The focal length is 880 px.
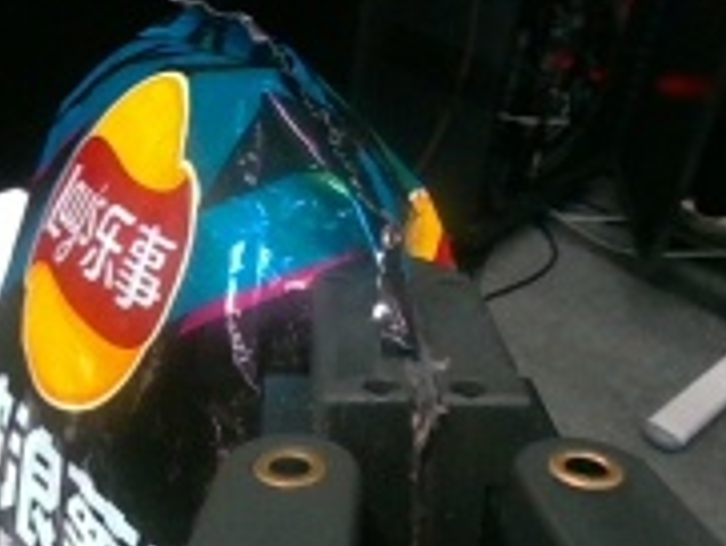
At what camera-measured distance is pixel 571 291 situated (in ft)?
6.071

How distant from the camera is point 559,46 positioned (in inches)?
78.09

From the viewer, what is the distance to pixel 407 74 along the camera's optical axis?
1608 mm

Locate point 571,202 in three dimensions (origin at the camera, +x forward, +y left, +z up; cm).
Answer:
(213.3, -49.4, 16.7)

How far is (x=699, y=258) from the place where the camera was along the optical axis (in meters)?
2.010

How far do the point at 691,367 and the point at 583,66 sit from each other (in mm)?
755

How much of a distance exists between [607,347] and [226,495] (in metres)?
1.700

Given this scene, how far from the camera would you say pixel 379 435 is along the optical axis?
82mm

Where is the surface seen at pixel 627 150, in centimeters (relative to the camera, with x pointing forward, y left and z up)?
(205.1, -60.1, 27.9)

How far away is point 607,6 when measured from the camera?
1968mm

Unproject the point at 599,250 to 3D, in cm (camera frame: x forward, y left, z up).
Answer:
(199.9, -52.5, 4.8)

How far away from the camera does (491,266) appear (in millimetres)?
1893

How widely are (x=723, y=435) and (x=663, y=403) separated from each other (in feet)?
0.357

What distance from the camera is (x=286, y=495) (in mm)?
69

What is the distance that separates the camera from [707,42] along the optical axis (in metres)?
1.598
